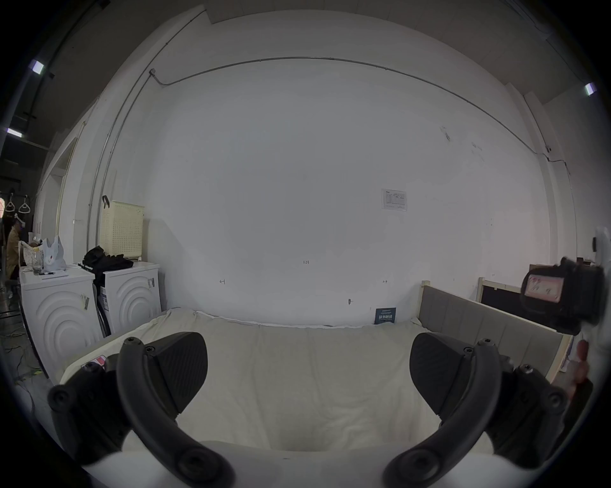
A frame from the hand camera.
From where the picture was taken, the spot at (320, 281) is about 1.287 metres away.
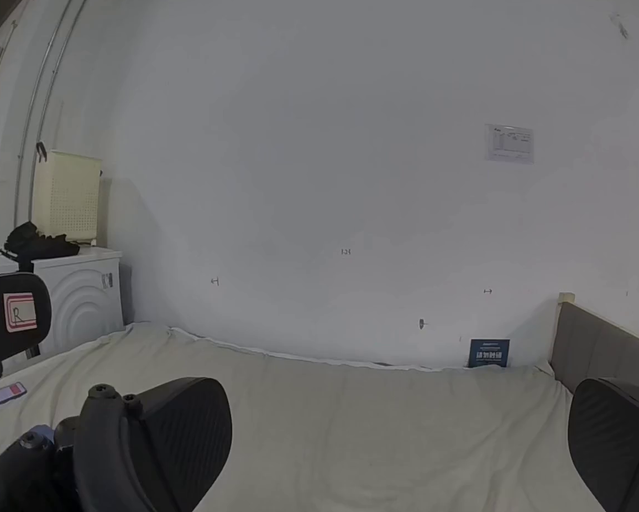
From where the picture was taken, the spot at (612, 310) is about 1.007 metres away.
